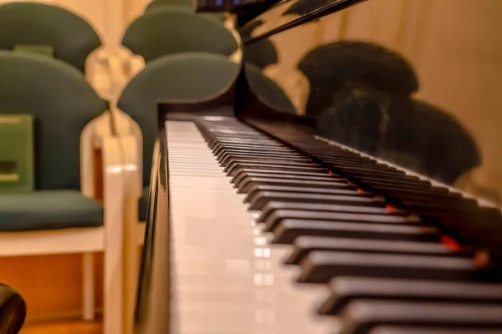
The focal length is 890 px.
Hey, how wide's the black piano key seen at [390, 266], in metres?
0.01 meters.
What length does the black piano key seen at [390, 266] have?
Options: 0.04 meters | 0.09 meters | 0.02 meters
0.09 meters
